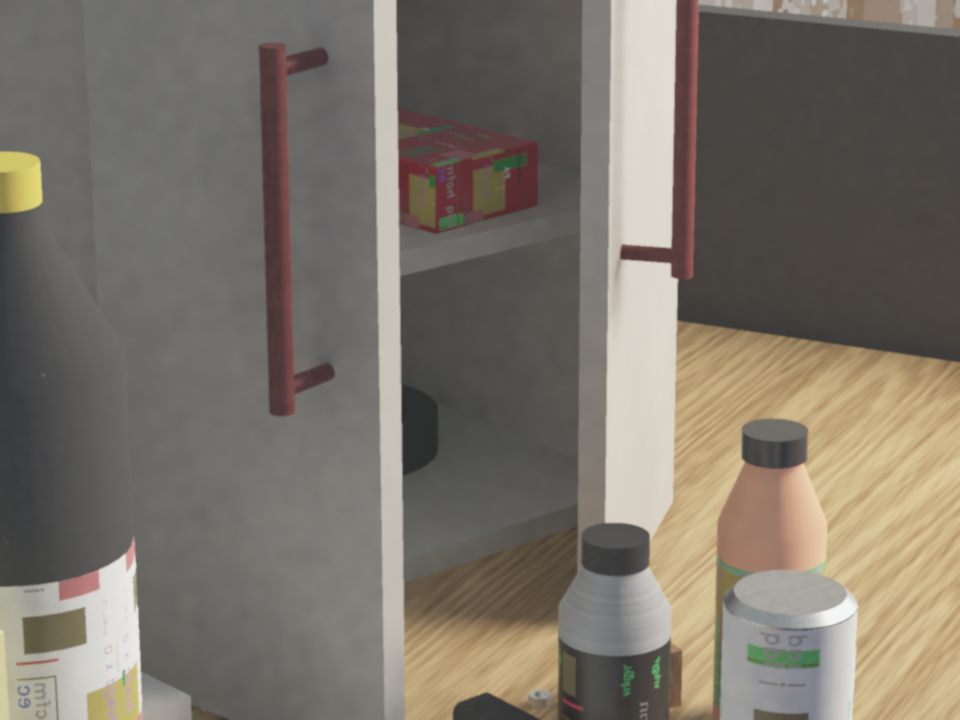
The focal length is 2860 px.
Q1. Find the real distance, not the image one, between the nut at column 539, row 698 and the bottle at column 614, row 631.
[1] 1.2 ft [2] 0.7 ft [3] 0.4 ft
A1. 3

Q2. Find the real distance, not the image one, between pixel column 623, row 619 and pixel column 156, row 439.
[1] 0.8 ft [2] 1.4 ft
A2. 1

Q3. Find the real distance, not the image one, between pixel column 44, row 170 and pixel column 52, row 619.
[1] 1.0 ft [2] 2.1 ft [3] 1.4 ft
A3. 1

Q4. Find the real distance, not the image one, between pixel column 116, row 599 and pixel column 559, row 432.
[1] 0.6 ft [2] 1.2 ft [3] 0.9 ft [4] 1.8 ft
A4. 4

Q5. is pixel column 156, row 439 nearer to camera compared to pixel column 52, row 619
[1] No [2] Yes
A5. 1

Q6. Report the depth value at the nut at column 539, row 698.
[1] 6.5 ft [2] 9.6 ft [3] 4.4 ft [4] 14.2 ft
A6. 3

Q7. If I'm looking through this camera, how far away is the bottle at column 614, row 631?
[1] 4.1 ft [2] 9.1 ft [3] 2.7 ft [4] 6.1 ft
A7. 1

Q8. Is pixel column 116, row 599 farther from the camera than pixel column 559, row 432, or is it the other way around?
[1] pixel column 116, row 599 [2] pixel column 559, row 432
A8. 2

